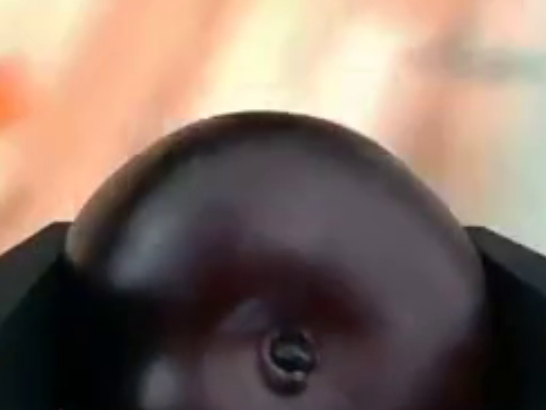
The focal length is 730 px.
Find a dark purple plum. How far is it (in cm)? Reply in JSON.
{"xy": [271, 317], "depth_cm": 7.8}
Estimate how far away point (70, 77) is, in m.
0.365
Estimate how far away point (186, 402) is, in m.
0.077
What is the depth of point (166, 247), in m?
0.082
